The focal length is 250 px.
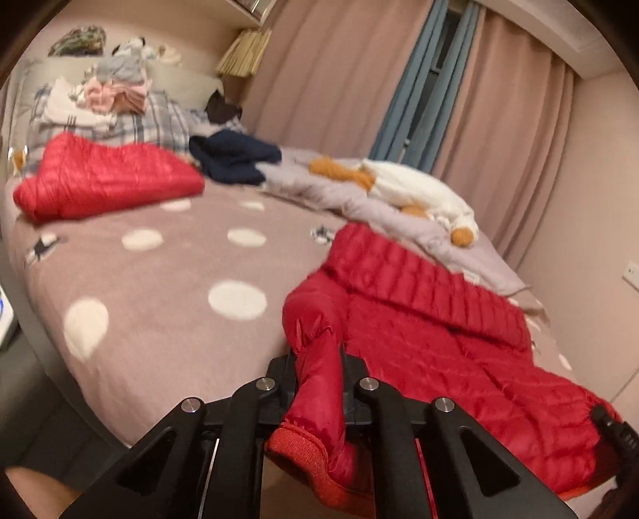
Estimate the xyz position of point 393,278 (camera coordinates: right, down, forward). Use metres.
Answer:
(0.110, 0.007, 0.355)

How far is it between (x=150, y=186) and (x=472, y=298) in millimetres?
610

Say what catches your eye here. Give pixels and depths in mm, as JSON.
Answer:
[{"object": "white goose plush", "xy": [419, 196], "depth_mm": 792}, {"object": "navy garment", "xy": [231, 159], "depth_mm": 679}, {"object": "grey quilt", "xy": [359, 208], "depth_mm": 661}, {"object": "pink polka-dot bedspread", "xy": [159, 288], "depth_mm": 228}]

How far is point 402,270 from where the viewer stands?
372 millimetres

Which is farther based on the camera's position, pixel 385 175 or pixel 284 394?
pixel 385 175

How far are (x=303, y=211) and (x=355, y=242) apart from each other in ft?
0.94

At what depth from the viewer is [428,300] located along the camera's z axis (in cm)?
33.8

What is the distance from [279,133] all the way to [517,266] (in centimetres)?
182.4

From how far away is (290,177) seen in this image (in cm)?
74.5

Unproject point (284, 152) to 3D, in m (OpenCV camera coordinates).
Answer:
(-0.179, -0.635, 1.168)

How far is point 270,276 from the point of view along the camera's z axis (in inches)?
12.84

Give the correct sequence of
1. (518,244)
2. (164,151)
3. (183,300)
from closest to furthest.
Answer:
(183,300), (164,151), (518,244)

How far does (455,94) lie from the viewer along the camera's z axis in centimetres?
99.0

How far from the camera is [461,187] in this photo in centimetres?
122.0

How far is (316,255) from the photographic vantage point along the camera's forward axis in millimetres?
435

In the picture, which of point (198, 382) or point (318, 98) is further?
point (318, 98)

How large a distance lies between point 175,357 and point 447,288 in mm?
387

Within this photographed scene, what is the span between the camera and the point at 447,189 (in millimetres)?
843
